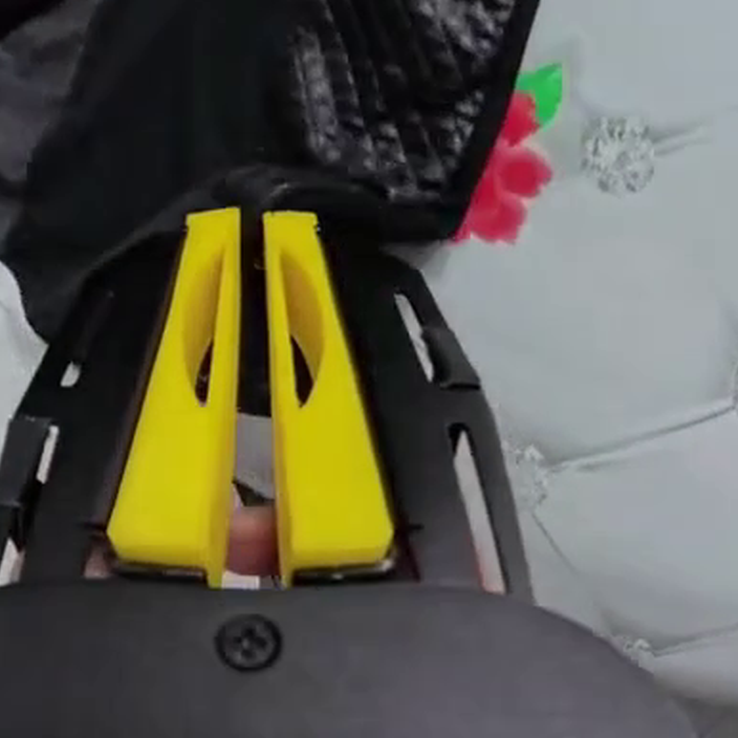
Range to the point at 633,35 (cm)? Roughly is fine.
25 cm
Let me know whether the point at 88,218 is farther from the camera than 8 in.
Yes
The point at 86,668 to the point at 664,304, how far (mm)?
296 mm
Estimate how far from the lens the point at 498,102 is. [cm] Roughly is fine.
26 cm
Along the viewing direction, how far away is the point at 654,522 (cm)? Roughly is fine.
29 cm
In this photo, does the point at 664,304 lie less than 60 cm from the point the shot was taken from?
Yes
